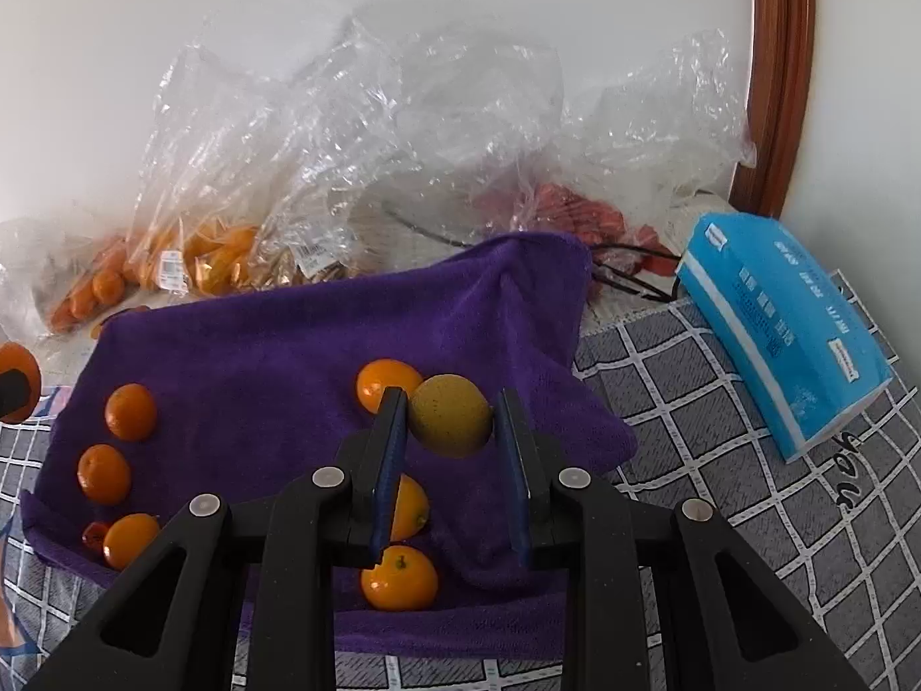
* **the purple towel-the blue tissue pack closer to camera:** the blue tissue pack
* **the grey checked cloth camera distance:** 167 mm
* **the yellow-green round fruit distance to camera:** 111 mm
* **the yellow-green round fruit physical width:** 23 mm
